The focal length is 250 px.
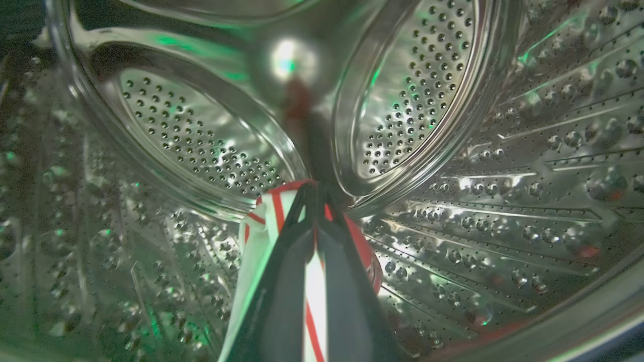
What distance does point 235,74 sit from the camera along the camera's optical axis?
0.33 m

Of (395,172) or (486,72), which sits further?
(395,172)

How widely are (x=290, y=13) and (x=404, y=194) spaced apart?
0.32 m

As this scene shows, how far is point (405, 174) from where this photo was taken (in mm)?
418

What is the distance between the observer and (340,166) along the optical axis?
16.13 inches

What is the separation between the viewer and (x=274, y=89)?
0.34 meters

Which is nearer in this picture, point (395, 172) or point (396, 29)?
point (396, 29)

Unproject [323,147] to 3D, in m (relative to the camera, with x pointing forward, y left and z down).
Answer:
(0.388, -0.004, -0.042)

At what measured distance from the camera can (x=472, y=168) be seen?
1.111 feet

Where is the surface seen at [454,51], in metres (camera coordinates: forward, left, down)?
(0.327, -0.180, -0.166)

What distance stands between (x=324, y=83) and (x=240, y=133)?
142 millimetres

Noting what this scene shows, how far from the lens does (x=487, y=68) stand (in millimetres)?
319

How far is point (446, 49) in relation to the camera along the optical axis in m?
0.33

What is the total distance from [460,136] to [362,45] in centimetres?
19.3

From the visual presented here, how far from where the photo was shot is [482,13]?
0.976 ft

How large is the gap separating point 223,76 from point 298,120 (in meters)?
0.12

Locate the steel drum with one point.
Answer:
(502,201)
